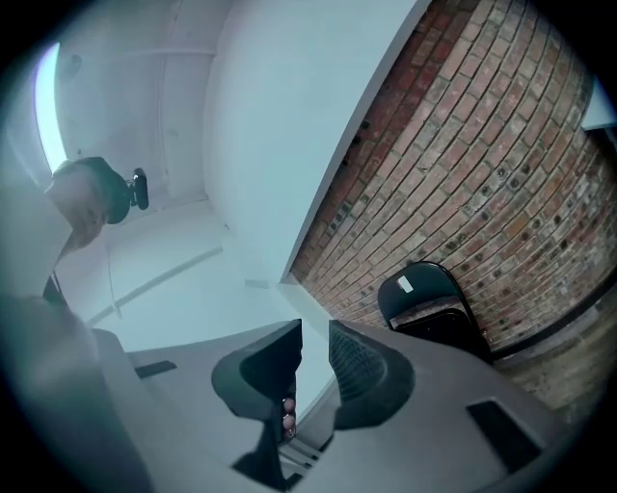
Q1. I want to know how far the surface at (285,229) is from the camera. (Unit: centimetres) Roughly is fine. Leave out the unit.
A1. 83

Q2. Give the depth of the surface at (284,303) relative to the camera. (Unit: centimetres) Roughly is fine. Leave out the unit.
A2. 120

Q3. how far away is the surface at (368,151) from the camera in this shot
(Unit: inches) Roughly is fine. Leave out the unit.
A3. 20

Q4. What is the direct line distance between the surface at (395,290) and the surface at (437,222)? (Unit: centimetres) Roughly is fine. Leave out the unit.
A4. 36

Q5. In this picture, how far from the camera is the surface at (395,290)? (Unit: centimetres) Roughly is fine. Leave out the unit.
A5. 62

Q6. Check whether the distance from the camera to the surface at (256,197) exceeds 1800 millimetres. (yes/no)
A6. No.

